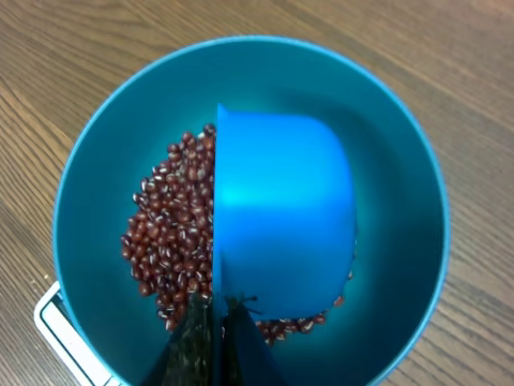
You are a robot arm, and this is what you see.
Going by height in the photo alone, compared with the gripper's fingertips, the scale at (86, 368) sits lower.
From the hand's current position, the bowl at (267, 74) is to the right.
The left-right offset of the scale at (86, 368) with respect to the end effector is 9.0 centimetres to the left.
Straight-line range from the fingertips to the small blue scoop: 4.0 centimetres.
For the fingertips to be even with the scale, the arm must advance 8.3 centimetres.
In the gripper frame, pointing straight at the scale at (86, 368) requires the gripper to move down.
